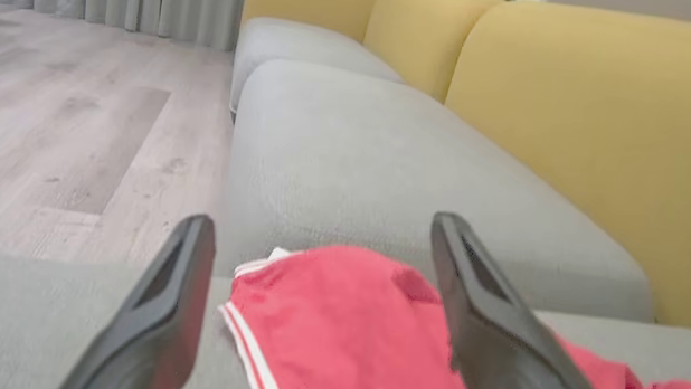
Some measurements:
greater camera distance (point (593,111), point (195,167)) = point (195,167)
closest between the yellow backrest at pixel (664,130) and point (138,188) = the yellow backrest at pixel (664,130)
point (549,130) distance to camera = 111.9 cm
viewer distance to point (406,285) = 34.7 cm
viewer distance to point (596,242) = 78.1 cm
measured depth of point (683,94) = 82.2 cm
